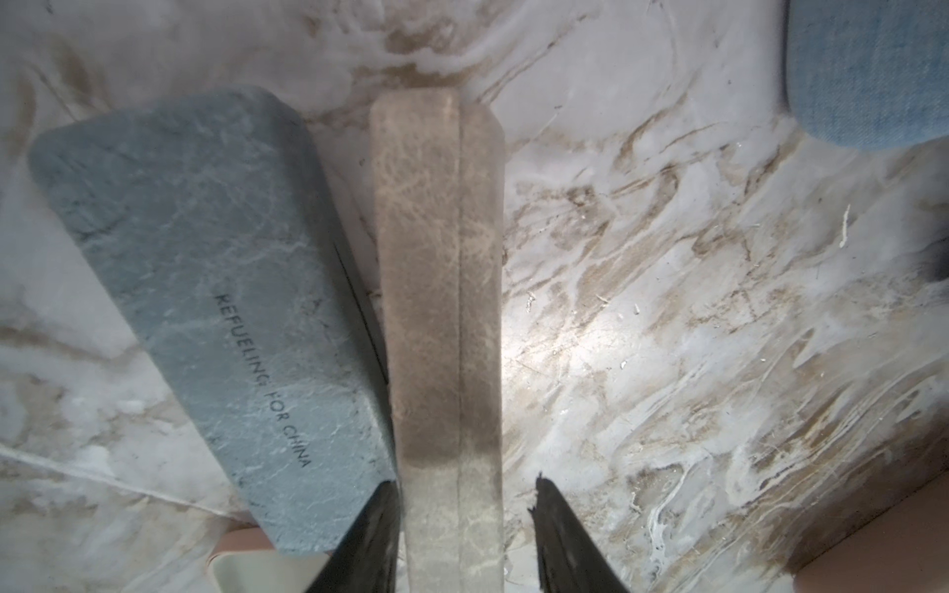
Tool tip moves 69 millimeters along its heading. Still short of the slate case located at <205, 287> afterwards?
No

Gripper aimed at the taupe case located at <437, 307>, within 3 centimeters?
No

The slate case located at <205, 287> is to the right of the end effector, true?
No

